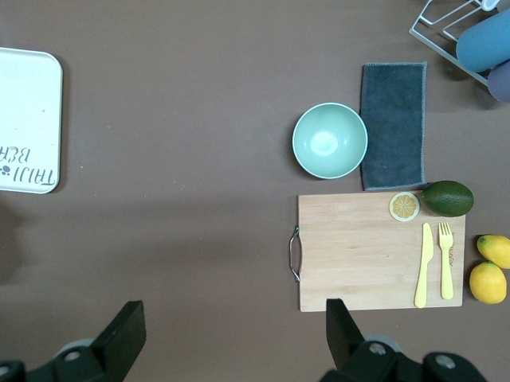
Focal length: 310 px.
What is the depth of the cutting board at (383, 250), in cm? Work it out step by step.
Actual span ≈ 32.3 cm
Edges: (301, 252), (463, 249)
Apparent span = √((463 - 301)² + (252 - 249)²) = 162 px
Distance = focal length × actual span / apparent span = 310 × 32.3 / 162 = 61.8 cm
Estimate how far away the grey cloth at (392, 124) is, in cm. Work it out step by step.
Actual span ≈ 23.9 cm
Edges: (392, 189), (393, 63)
Apparent span = √((393 - 392)² + (189 - 63)²) = 126 px
Distance = focal length × actual span / apparent span = 310 × 23.9 / 126 = 58.8 cm
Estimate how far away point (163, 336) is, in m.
0.63
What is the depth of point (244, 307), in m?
0.62
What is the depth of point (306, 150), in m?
0.58
